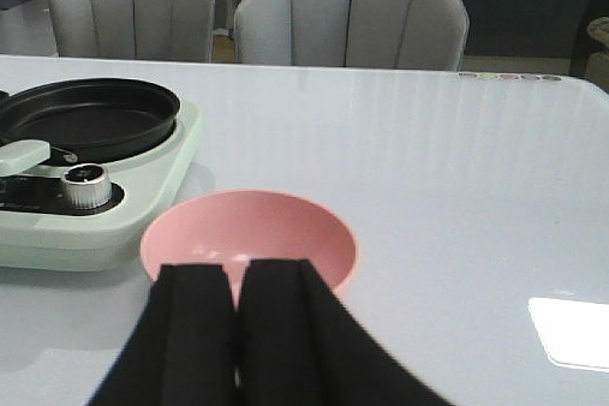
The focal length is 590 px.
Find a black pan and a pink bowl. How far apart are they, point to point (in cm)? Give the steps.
Black pan: at (96, 120), depth ≈ 55.6 cm
Pink bowl: at (230, 228), depth ≈ 41.4 cm
Offset in the image plane ≈ 14.8 cm
Depth offset = 55.6 - 41.4 = 14.2 cm
Total distance = √(offset in the image plane² + depth offset²) = √(14.8² + 14.2²) = 20.5 cm
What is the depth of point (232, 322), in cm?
9.6
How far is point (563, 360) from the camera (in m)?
0.348
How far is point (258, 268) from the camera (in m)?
0.112
